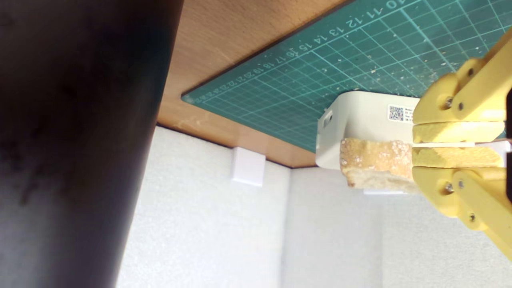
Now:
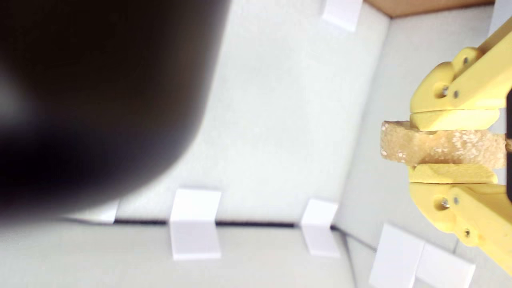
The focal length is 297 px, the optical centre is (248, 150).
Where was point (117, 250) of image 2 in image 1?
out of view
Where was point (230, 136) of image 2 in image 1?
out of view
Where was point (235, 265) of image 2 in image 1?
out of view
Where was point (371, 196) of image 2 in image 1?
out of view
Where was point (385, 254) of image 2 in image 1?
out of view
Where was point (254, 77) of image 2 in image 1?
[167, 257]
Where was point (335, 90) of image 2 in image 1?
[248, 249]
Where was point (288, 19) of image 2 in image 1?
[196, 199]
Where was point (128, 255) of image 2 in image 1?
out of view
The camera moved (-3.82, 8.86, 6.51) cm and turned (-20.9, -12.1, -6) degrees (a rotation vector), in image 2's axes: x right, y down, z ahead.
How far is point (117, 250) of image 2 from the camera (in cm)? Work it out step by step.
In image 1: out of view, so can't triangulate
Estimated depth ≈ 38.9 cm
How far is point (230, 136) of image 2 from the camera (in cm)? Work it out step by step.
In image 1: out of view, so can't triangulate
Estimated depth ≈ 46.5 cm
